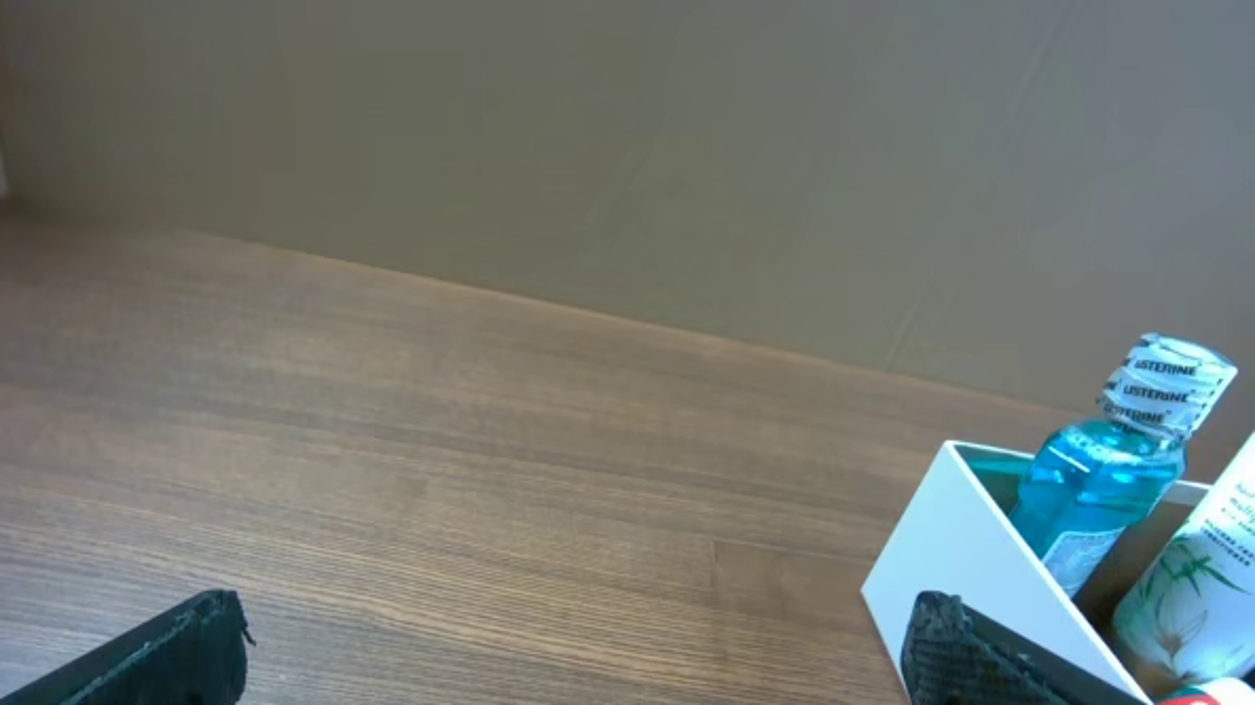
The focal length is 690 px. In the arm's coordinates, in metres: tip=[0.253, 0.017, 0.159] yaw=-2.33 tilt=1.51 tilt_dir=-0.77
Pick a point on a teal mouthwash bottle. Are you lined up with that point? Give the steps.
Teal mouthwash bottle: at (1107, 466)
Spot straight below the gripper: below the image
Gap right in the image: about 0.220 m
Gap up in the image: about 0.148 m
Image right, in the arm's axes = (cos(yaw), sin(yaw)) = (cos(-2.33), sin(-2.33)) = (-0.688, -0.725)
Image up, in the arm's axes = (-sin(yaw), cos(yaw)) = (0.725, -0.688)
Move = gap right * image right + gap up * image up = 0.220 * (-0.688, -0.725) + 0.148 * (0.725, -0.688) = (-0.044, -0.261) m
Goal = tip + move = (0.253, 0.017) + (-0.044, -0.261) = (0.209, -0.244) m
Distance to move = sqrt((-0.044)^2 + (-0.261)^2) = 0.265 m
Lined up (within 0.02 m)? 0.265 >= 0.02, so no
